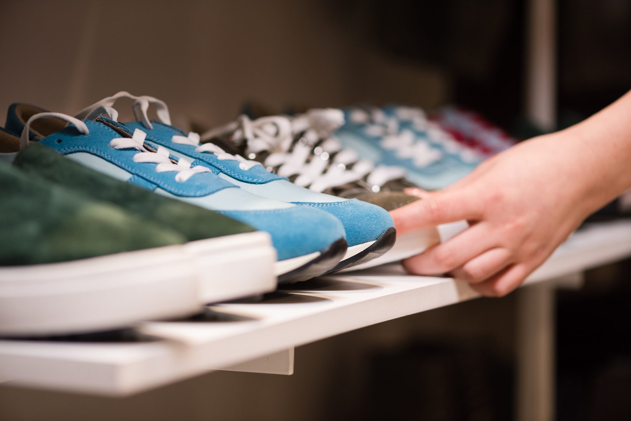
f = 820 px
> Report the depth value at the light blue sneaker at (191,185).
49.3cm
